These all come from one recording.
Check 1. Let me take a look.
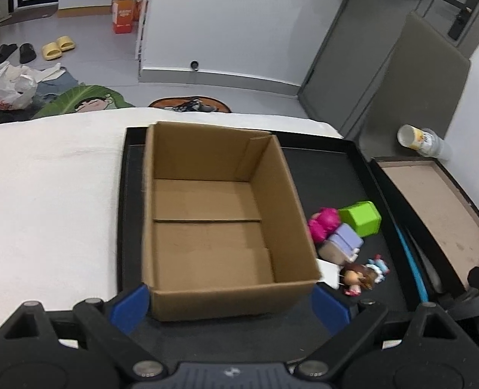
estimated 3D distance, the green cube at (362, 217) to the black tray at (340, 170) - 14.6cm.
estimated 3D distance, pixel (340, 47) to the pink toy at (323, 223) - 126.2cm.
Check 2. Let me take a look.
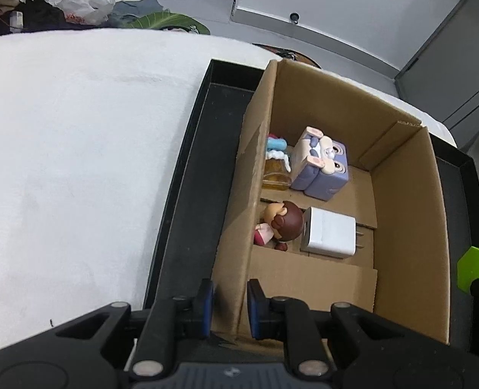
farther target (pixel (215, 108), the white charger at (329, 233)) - Pixel (215, 108).
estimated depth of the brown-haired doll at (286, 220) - 21.9cm.
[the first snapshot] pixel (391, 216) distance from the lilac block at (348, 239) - 13.0cm.
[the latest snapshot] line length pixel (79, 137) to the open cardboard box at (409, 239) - 32.1cm.
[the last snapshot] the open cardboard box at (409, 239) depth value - 21.1cm.
